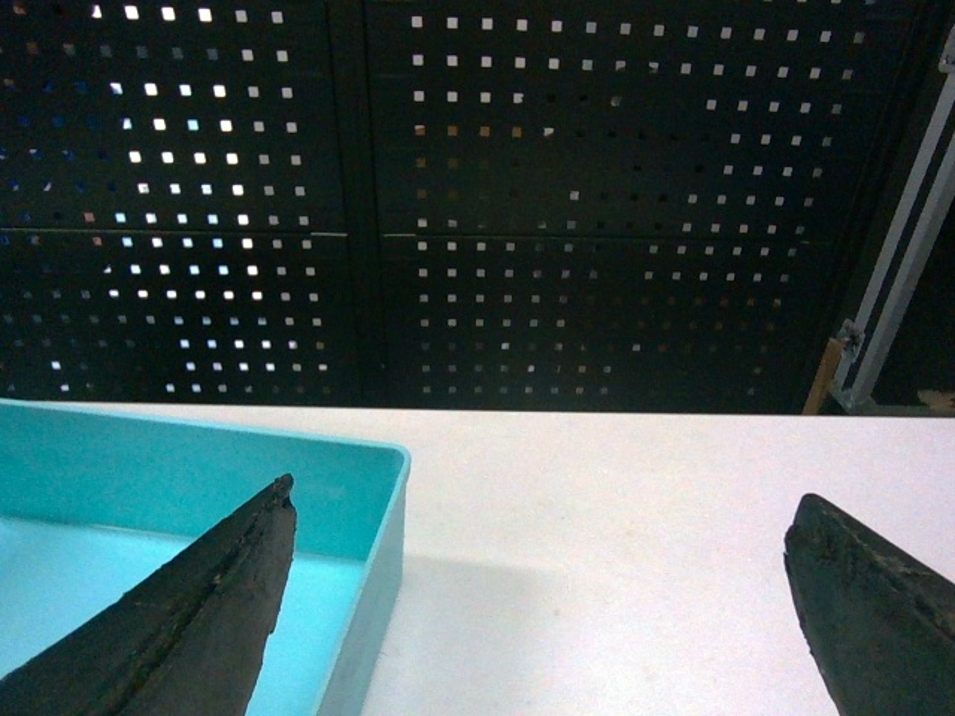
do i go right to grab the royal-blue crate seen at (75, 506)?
Nope

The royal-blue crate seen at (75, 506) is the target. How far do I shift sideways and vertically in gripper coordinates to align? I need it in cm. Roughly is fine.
It's 30 centimetres left and 22 centimetres down in the gripper's frame.

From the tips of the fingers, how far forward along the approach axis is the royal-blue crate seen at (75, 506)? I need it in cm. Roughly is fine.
23 centimetres along the approach axis.

